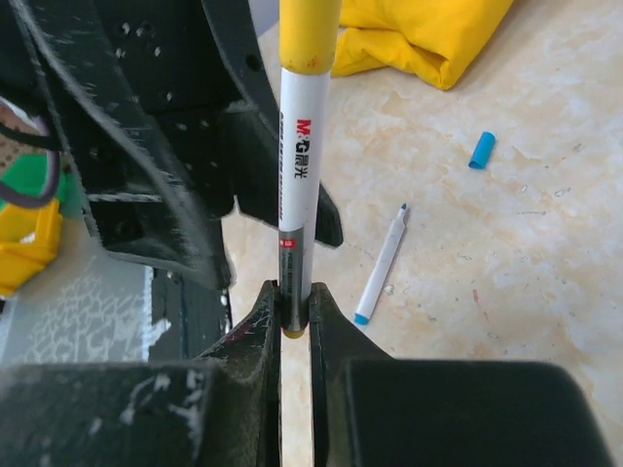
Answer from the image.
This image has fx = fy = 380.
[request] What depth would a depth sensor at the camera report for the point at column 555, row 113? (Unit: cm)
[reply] Somewhere near 30.2cm.
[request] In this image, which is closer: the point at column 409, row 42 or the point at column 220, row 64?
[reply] The point at column 220, row 64 is the nearer one.
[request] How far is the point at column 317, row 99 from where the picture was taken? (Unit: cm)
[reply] Its depth is about 7.9cm.
